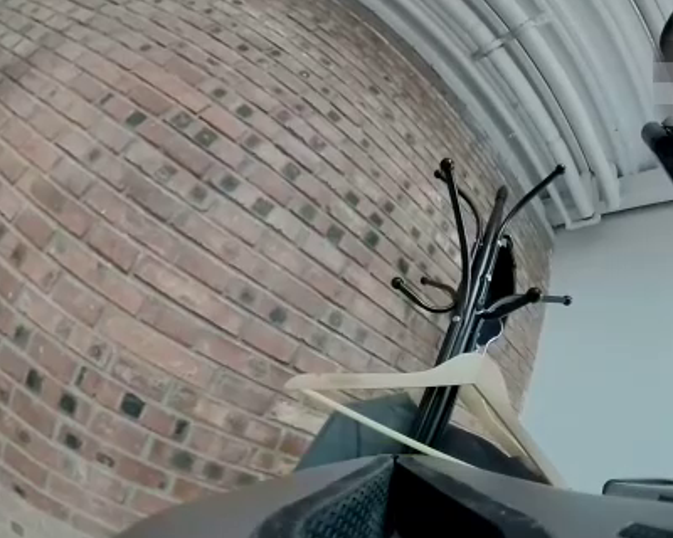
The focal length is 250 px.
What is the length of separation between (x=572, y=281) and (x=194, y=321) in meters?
1.712

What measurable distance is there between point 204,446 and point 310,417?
23.1cm

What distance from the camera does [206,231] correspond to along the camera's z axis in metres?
0.520

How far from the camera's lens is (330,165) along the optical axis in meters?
0.682

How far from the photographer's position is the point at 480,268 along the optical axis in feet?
1.372

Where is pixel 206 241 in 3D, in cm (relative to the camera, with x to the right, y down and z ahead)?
(-26.2, -6.2, 51.6)

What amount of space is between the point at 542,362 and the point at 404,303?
93.3 centimetres

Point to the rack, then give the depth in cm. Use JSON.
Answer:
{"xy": [478, 266], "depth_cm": 42.3}

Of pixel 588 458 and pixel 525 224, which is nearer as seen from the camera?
pixel 588 458

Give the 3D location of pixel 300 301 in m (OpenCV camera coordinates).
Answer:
(-0.081, 0.071, 0.567)

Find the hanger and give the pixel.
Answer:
(439, 397)

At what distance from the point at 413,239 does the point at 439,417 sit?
54.9cm

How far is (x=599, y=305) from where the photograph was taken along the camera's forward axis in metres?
0.874

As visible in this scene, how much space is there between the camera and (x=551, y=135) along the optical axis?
0.897 m

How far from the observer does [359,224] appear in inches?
26.69

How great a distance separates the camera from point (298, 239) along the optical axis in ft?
1.968

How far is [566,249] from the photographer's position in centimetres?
123.2

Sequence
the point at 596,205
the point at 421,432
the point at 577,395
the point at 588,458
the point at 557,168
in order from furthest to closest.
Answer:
1. the point at 596,205
2. the point at 577,395
3. the point at 588,458
4. the point at 557,168
5. the point at 421,432

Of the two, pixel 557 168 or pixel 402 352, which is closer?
pixel 557 168
